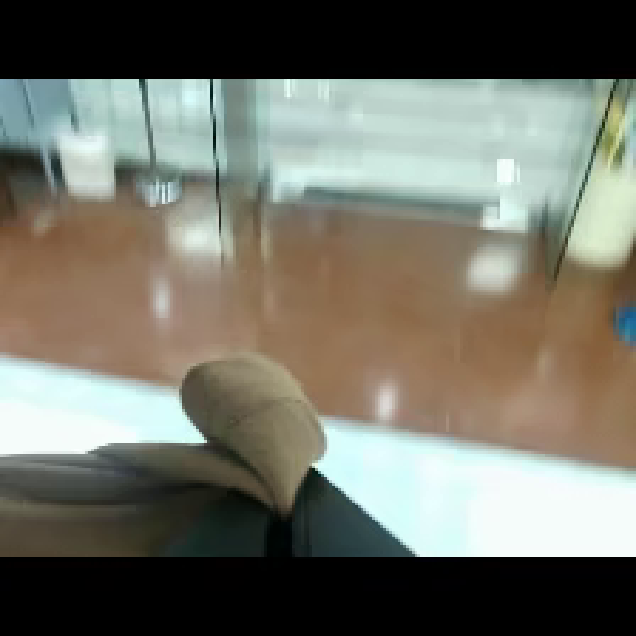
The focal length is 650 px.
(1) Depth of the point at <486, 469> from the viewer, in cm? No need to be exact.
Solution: 87
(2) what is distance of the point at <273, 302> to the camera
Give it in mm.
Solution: 1181
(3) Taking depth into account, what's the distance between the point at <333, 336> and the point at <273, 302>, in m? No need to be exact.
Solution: 0.14
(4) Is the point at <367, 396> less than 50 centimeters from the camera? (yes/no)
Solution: No
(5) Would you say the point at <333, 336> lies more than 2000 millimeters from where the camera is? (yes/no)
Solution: No
